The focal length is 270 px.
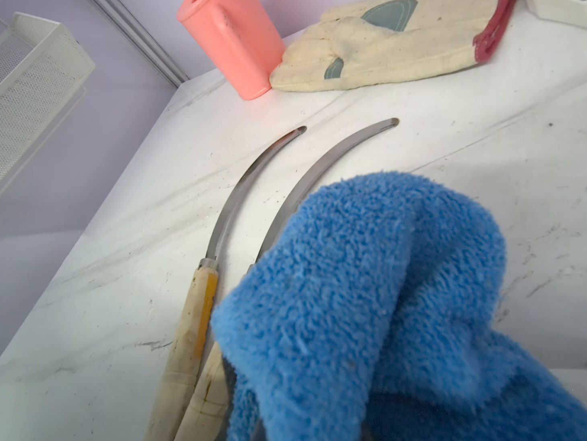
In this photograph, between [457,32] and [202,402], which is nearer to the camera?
[202,402]

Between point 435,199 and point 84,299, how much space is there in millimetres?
465

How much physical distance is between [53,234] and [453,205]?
0.68 m

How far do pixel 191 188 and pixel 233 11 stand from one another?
20.1 centimetres

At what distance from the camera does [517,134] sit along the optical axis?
16.1 cm

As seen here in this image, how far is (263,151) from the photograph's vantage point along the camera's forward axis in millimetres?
315

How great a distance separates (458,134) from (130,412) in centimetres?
33.0

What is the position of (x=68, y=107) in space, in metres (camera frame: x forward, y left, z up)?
(0.447, 0.354, 0.165)

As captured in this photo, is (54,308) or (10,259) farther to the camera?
(10,259)

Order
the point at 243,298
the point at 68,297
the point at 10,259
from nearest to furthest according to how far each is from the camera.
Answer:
1. the point at 243,298
2. the point at 68,297
3. the point at 10,259

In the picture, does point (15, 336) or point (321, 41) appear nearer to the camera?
point (321, 41)

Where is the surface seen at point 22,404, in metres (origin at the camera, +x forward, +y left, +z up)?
(0.342, 0.326, -0.207)

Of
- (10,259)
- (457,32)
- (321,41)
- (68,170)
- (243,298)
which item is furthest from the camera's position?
(68,170)

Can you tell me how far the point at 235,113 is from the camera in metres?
0.41

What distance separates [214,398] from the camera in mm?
171

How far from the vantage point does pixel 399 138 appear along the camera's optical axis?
0.21m

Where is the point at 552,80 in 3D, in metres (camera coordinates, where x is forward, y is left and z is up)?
(0.165, -0.166, 0.083)

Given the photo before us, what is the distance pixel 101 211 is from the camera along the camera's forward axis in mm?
530

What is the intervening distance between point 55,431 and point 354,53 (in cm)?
46.0

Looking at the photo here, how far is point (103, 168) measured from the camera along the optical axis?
23.12 inches

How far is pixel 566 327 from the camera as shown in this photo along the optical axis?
0.11 metres

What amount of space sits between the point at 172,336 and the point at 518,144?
29.9cm

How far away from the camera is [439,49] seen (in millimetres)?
210
